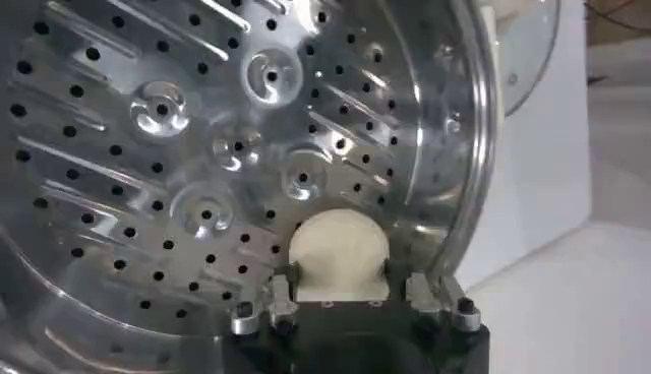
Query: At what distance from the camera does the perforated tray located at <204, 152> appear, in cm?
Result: 22.5 cm
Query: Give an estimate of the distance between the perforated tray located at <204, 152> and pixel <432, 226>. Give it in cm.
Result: 16.8 cm
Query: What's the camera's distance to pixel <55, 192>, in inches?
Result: 7.9 in
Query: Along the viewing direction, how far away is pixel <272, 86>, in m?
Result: 0.226 m
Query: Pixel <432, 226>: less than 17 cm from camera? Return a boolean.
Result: false
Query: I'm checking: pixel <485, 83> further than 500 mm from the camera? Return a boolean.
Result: false
